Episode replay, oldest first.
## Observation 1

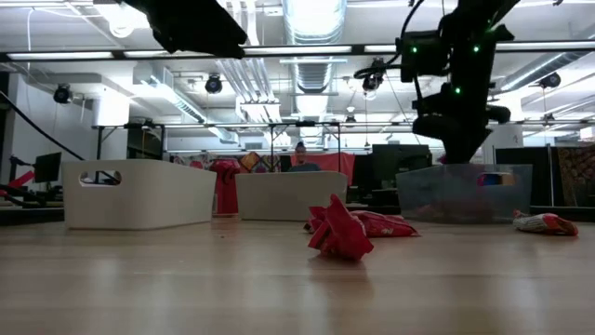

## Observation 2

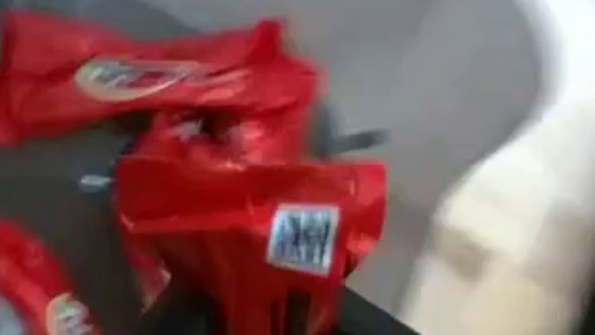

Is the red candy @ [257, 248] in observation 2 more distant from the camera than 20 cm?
No

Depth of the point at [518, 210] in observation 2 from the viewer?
25.0 cm

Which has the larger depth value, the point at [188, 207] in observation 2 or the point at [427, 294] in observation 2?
The point at [427, 294] in observation 2

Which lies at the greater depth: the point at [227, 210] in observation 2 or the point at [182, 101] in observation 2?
The point at [182, 101] in observation 2

